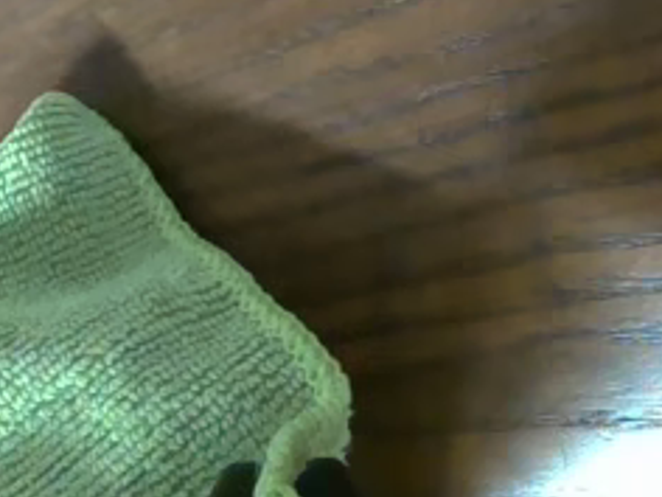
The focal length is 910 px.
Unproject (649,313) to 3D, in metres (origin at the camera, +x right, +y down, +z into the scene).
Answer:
(0.041, 0.008, 0.120)

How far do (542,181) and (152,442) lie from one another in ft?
0.211

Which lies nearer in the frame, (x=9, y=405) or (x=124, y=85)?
(x=9, y=405)

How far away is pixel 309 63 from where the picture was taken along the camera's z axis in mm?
136

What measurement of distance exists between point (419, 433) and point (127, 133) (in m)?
0.071

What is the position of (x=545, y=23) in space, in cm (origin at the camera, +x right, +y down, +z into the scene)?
(2.7, -2.9, 11.7)

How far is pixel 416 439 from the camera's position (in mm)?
143

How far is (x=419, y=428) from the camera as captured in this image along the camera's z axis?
0.142 metres

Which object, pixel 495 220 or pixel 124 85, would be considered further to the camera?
pixel 124 85

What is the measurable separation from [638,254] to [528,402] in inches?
1.07

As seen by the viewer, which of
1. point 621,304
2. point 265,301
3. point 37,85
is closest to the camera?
point 621,304

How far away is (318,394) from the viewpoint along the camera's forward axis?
5.22 inches

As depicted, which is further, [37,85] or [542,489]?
[37,85]

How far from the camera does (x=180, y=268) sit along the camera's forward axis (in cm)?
14.4

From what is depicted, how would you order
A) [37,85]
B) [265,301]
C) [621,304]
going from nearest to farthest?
[621,304], [265,301], [37,85]

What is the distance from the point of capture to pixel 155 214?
14.9 cm

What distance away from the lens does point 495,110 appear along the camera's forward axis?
0.405 feet

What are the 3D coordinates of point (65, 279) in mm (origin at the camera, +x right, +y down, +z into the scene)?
(-43, 5, 145)

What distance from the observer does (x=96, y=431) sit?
0.130 meters

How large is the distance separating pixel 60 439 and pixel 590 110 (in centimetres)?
8.6

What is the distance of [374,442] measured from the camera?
14.7 cm

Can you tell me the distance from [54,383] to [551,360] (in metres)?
0.071

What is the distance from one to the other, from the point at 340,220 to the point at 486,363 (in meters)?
0.030
